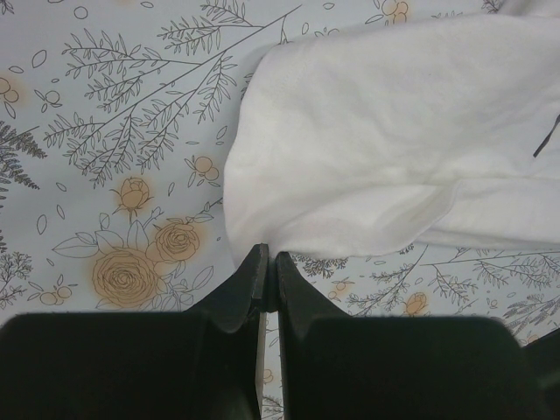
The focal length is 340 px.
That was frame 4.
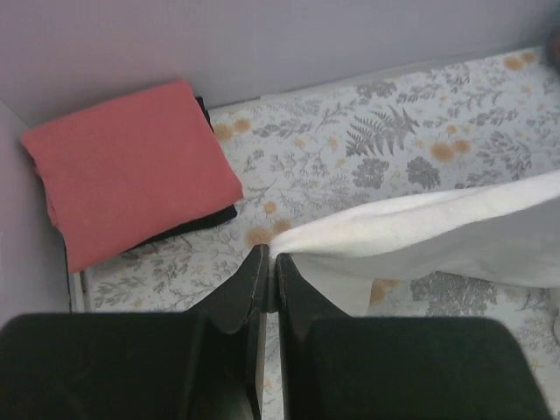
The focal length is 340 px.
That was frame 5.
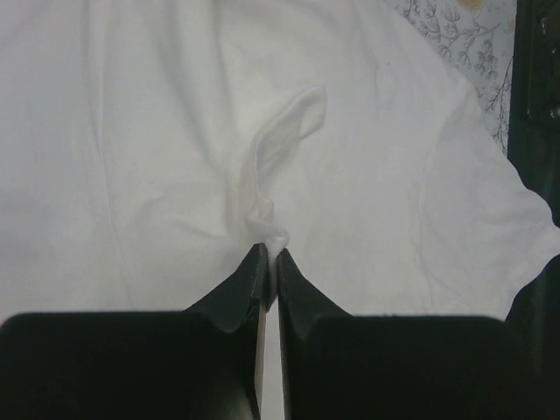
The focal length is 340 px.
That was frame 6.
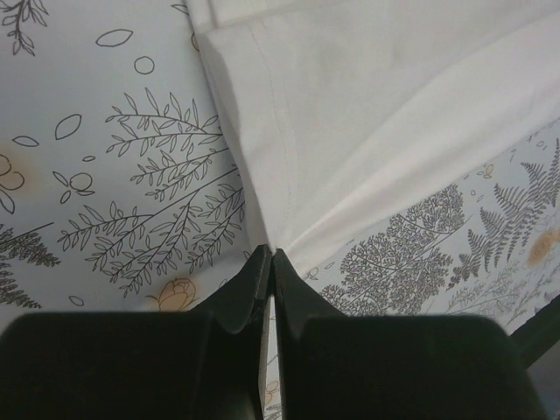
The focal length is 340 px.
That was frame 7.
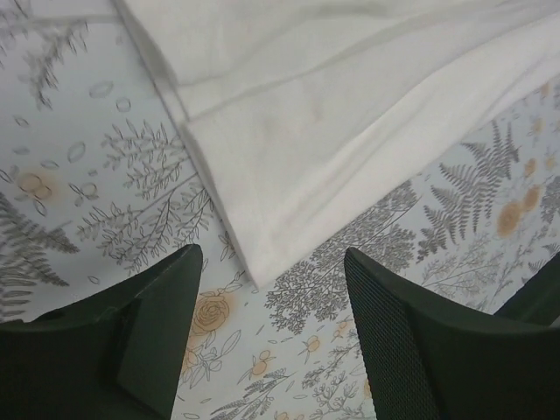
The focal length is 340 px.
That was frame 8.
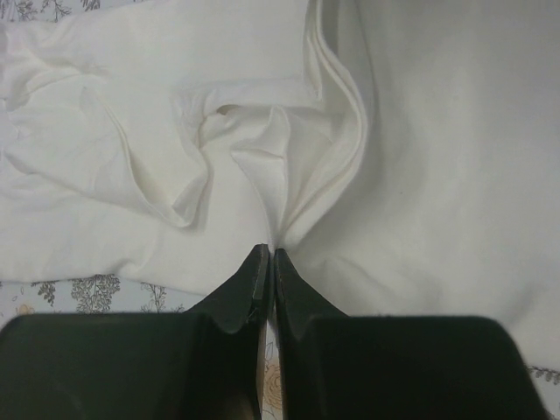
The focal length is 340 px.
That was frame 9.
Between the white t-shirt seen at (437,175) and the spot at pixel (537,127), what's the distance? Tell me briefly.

Roughly 2.0 inches in a straight line.

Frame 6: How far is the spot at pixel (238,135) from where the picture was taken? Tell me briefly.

Roughly 9.1 inches.

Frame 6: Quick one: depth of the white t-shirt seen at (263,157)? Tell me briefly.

Approximately 9.0 inches.

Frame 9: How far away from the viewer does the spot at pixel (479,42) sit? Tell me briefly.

About 7.2 inches from the camera.

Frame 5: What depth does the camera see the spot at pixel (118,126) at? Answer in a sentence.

I'd say 19.5 inches.

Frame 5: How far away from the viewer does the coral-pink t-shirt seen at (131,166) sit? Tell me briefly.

Roughly 18.8 inches.

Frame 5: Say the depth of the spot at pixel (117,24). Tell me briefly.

Estimated at 17.0 inches.

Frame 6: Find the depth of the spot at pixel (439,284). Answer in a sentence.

The depth is 11.2 inches.

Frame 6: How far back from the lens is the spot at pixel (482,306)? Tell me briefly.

Estimated at 11.8 inches.

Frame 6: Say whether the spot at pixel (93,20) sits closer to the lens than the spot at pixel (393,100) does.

Yes.

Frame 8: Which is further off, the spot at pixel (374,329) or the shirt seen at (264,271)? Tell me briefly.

the shirt seen at (264,271)

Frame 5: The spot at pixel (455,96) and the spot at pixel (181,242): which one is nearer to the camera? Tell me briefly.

The spot at pixel (181,242), I think.

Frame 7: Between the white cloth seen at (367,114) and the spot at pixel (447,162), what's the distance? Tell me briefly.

Around 2.9 inches.

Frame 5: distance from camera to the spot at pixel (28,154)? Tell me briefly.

Looks like 19.5 inches.

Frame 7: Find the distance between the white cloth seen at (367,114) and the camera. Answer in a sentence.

The depth is 6.5 inches.

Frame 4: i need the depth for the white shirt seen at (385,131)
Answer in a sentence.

It's 8.1 inches away.

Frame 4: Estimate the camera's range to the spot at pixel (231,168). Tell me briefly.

7.4 inches.

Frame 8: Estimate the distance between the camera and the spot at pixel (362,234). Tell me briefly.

Somewhere near 10.4 inches.

